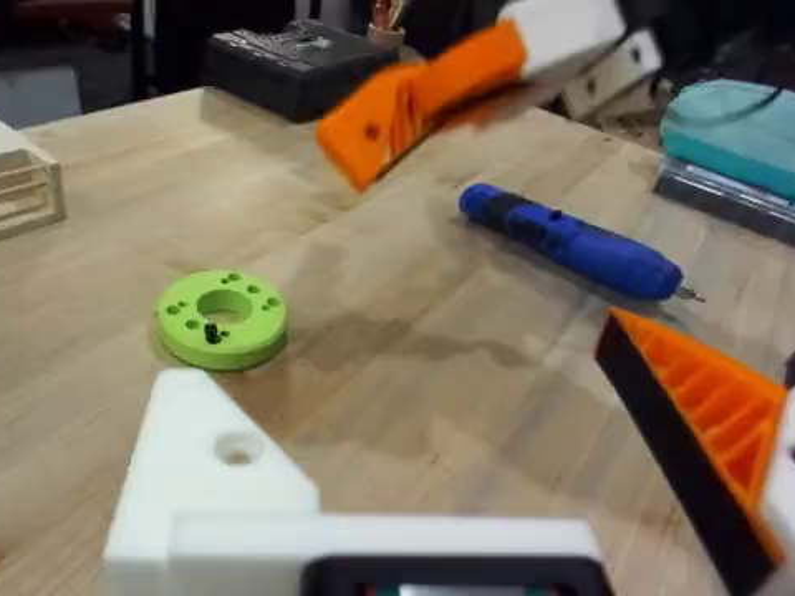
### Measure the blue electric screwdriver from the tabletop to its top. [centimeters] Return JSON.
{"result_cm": 4.4}

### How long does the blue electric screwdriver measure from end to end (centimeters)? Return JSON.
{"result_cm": 22.2}

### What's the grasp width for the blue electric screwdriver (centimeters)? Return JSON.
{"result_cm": 4.2}

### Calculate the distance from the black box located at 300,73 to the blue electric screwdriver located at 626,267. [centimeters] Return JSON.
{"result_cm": 41.6}

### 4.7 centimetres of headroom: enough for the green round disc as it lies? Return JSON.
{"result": true}

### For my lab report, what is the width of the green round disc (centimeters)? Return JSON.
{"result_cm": 8.4}

